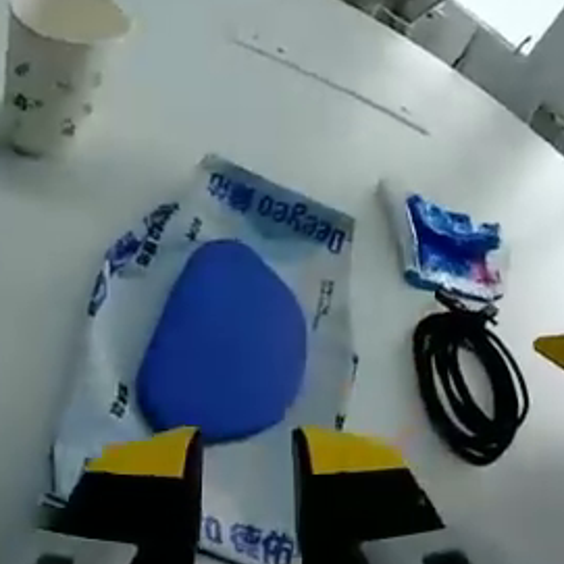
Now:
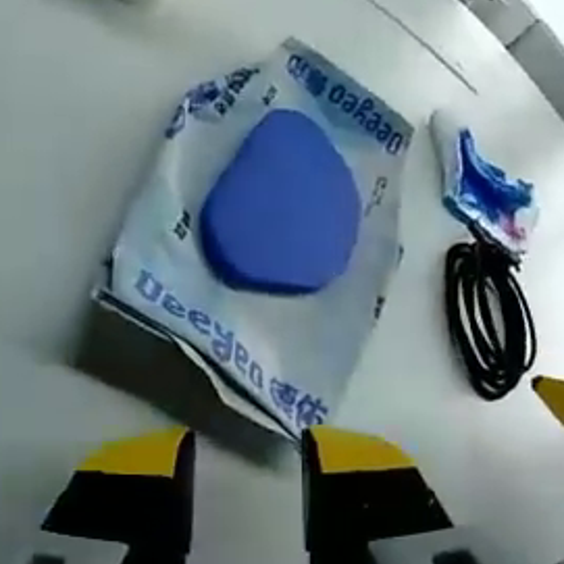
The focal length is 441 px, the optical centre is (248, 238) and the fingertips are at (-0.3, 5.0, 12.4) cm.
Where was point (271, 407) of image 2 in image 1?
[234, 556]
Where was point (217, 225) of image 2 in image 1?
[155, 393]
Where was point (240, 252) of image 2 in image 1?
[184, 413]
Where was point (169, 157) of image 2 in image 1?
[95, 334]
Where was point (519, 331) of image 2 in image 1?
[507, 389]
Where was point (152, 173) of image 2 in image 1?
[80, 361]
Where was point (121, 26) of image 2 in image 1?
[33, 184]
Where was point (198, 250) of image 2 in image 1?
[140, 422]
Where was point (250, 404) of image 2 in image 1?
[213, 559]
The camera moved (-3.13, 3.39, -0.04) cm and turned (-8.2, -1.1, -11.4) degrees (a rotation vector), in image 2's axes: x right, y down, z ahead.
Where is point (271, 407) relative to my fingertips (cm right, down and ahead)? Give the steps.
In image 1: (234, 556)
Lens distortion: too large to triangulate
Depth by eye ≈ 14.1 cm
Right of the camera ≈ 0.8 cm
Down from the camera ≈ 5.7 cm
From the fingertips = (right, down, depth) − fingertips = (0.8, 5.7, 14.1) − (-0.3, 5.0, 12.4) = (1.1, 0.7, 1.7) cm
Would the fingertips close on that exact spot? no
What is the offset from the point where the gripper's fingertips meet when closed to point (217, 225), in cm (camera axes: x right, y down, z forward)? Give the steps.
In image 1: (155, 393)
Lens distortion: too large to triangulate
Depth by eye ≈ 17.1 cm
Right of the camera = (x − centre x) × depth / focal length = (217 − 248) × 17.1 / 441 = -1.2 cm
Down from the camera = (y − centre y) × depth / focal length = (225 − 238) × 17.1 / 441 = -0.5 cm
From the fingertips = (right, down, depth) − fingertips = (-1.2, -0.5, 17.1) − (-0.3, 5.0, 12.4) = (-0.9, -5.5, 4.7) cm
Would the fingertips close on that exact spot? no
